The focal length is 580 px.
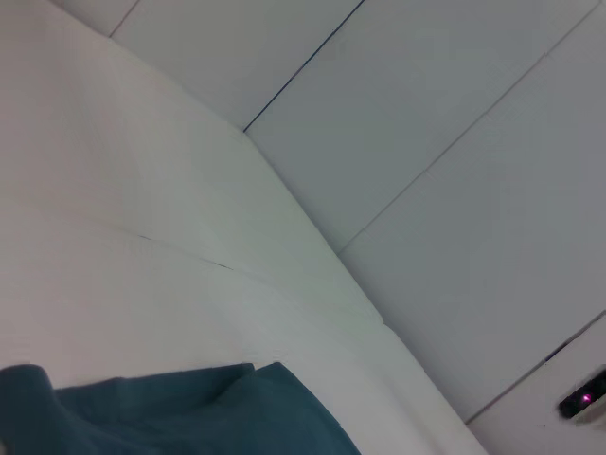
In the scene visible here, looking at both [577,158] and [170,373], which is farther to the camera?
[577,158]

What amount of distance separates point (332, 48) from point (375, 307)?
57.6 cm

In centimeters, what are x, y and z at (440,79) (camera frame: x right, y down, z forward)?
(27.8, -29.5, 112.1)

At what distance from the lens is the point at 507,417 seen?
921 millimetres

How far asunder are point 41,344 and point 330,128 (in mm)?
959

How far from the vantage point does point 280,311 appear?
26.48 inches

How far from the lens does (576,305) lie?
2.977 ft

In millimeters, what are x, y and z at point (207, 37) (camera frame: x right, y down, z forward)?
(-172, -376, 1122)

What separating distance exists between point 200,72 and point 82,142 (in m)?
0.606

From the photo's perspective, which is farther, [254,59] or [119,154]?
[254,59]

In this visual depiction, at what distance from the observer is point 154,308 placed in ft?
1.529

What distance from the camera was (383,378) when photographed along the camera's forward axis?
30.65 inches

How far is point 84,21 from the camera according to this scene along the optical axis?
3.192ft

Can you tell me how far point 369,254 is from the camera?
43.92 inches

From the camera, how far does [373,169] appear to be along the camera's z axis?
1.154 meters

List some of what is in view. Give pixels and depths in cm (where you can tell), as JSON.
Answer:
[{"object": "pink light", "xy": [585, 400]}, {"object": "shirt", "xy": [190, 418], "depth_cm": 36.3}]

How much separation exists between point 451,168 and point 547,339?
1.130 feet
